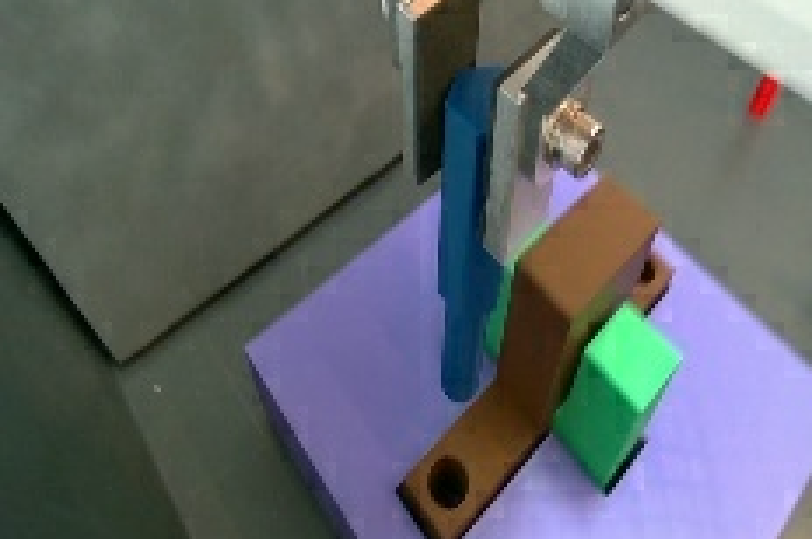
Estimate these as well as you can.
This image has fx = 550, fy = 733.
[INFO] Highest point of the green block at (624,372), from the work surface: 4.3 in.
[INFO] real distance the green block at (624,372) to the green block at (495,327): 2.9 in.
